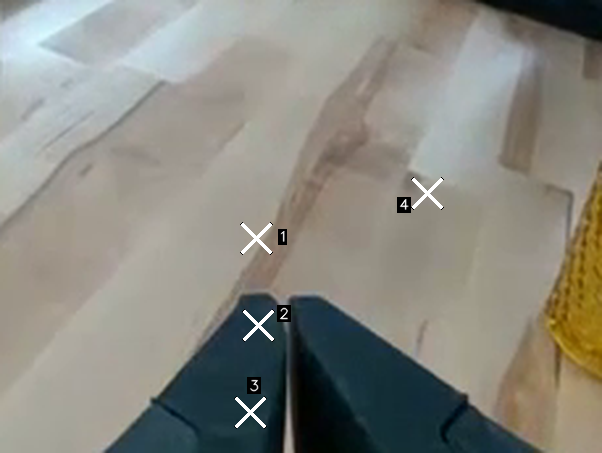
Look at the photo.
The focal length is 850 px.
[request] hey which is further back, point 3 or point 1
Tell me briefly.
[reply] Of point 3 and point 1, the more distant from the viewpoint is point 1.
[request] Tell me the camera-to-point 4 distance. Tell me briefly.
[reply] The distance from the camera to point 4 is 44.3 cm.
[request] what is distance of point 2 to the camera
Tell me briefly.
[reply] From the lens, point 2 is about 9.5 cm away.
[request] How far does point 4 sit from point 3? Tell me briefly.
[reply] Between point 3 and point 4, the distance is 37.8 cm.
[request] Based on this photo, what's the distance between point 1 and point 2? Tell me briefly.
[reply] Point 1 and point 2 sit about 27.8 cm from each other.
